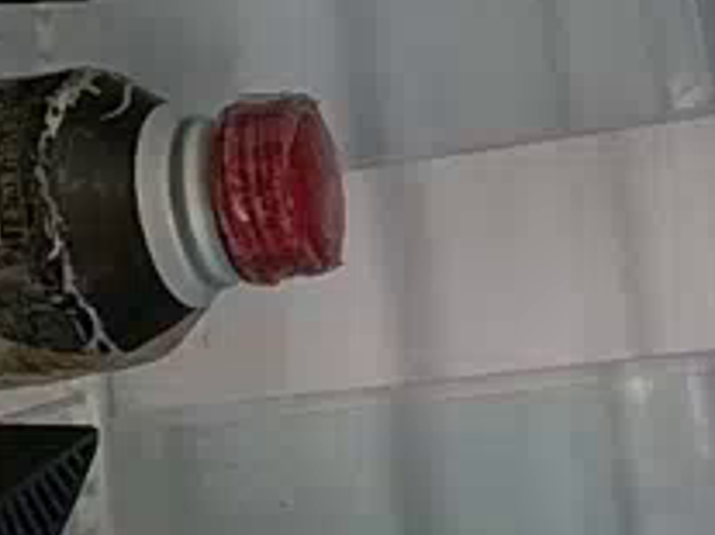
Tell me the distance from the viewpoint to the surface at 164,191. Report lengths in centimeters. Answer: 14.2 cm
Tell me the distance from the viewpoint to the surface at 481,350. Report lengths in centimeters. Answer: 27.6 cm
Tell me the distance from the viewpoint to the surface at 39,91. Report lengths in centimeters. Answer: 14.5 cm
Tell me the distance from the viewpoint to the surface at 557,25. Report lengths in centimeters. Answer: 28.7 cm
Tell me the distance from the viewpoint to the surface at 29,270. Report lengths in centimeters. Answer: 13.8 cm
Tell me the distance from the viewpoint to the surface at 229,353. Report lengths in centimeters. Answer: 29.8 cm
